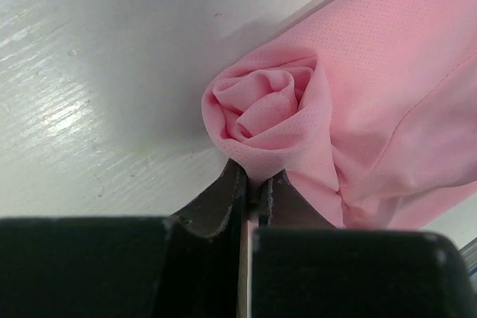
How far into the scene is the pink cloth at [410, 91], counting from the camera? 7.0 inches
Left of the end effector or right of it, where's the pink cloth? Right
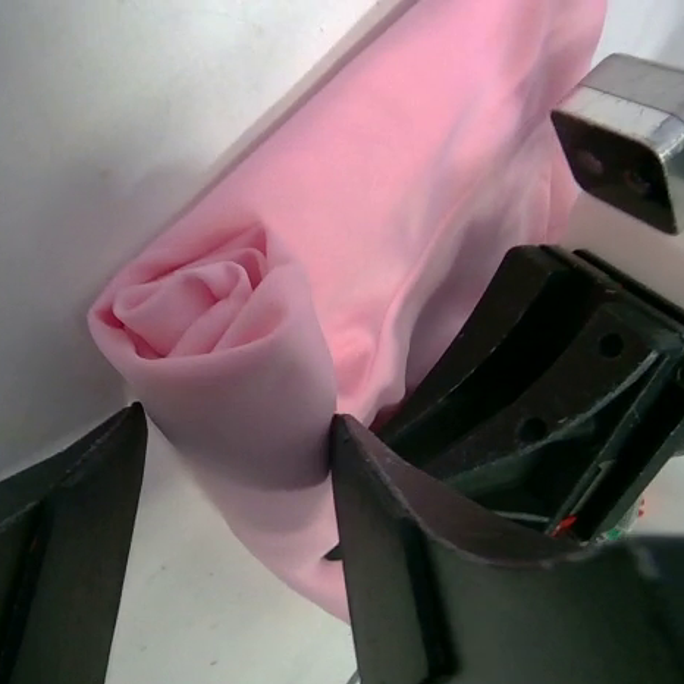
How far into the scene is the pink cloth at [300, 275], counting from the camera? 5.5 inches
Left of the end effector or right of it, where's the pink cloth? Right
